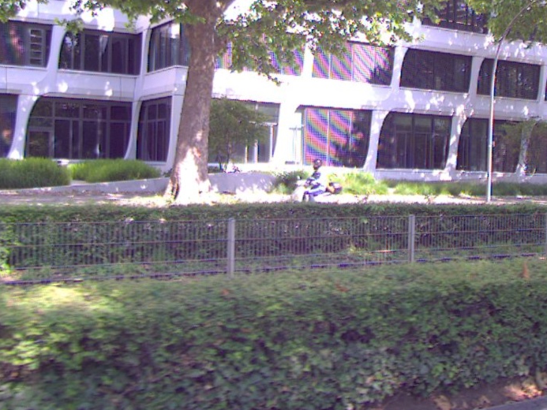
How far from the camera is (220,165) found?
32.4 metres

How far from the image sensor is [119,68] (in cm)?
4158

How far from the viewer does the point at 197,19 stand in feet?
79.0

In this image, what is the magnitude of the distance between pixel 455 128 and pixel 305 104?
408 inches

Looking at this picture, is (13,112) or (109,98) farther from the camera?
(109,98)

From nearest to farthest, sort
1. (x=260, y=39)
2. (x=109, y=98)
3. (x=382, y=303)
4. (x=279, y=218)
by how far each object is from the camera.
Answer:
(x=382, y=303) < (x=279, y=218) < (x=260, y=39) < (x=109, y=98)

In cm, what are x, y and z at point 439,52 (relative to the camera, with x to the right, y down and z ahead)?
(972, -862, 4512)

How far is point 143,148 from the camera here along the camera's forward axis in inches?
1655

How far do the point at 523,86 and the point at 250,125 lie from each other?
78.3 ft

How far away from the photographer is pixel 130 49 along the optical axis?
4181cm

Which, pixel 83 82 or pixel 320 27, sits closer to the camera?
pixel 320 27

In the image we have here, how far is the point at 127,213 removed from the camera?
11.2 m

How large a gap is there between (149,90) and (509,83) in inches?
914

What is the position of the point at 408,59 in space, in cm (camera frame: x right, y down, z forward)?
(774, -802, 4406)

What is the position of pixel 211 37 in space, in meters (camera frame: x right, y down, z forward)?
(-1.96, -5.13, 24.56)

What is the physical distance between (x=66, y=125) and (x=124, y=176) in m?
14.1

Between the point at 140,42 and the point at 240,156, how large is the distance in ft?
30.2

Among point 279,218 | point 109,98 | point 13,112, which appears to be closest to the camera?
point 279,218

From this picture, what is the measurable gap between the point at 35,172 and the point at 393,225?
741 inches

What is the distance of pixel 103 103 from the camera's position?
41353 mm

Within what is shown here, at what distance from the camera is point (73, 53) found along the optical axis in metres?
40.3

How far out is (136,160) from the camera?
34.7m

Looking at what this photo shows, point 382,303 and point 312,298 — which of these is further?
point 382,303
